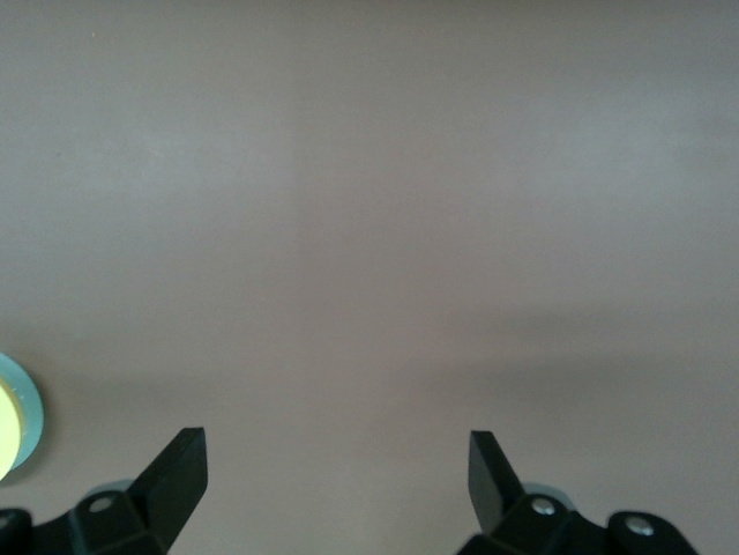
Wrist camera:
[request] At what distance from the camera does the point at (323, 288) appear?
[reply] 0.546 m
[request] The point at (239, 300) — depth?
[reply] 0.548 m
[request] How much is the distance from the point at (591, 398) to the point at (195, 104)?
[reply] 0.607 m
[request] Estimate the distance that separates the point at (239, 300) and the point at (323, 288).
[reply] 0.105 m
